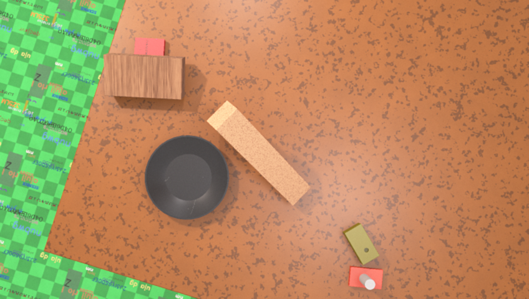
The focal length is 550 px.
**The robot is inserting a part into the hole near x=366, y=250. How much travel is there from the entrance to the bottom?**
0.7 cm.

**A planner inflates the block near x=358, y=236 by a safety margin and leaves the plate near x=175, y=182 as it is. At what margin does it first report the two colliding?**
23.5 cm.

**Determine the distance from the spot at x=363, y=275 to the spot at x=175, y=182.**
39.7 cm.

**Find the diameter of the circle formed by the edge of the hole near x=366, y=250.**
0.9 cm.

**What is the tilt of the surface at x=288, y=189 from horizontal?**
39°.

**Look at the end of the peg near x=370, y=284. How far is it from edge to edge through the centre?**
1.8 cm.

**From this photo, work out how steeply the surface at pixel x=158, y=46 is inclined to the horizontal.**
0°.

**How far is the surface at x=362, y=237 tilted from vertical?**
90°.

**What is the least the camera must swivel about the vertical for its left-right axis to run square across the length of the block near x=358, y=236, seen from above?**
34°.

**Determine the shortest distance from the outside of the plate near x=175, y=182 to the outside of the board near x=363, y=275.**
27.4 cm.

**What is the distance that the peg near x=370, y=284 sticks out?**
5.8 cm.

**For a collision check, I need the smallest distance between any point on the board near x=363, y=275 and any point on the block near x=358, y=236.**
0.7 cm.

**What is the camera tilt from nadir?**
3°.

